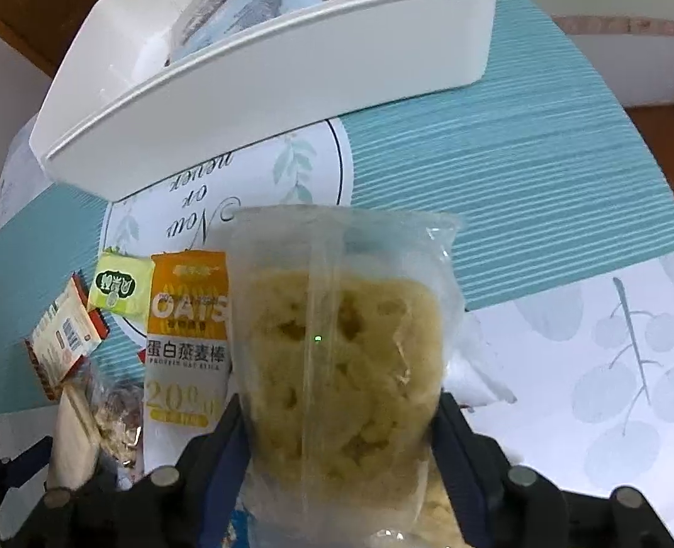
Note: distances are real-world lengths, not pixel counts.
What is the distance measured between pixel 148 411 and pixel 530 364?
0.175 m

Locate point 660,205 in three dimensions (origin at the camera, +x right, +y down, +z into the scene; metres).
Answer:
(0.179, -0.042, 0.156)

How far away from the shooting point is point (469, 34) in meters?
0.161

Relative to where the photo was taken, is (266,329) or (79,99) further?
(79,99)

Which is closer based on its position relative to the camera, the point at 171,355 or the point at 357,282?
the point at 357,282

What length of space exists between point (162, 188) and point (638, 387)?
1.032ft

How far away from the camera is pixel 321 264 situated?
99 mm

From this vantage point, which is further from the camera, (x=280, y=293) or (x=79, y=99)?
(x=79, y=99)

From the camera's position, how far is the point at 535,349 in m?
0.158

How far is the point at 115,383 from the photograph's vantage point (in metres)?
0.216

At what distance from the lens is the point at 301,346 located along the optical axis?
0.319 feet

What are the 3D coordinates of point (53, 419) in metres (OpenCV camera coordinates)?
(-0.227, 0.111, 0.229)

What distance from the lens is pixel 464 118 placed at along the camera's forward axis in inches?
7.97

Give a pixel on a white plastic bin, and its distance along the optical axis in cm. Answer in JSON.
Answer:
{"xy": [277, 75], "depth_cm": 17.9}

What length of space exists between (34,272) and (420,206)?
0.343m

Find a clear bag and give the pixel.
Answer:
(340,365)

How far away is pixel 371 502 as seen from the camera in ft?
0.335

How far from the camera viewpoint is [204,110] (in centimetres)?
19.4
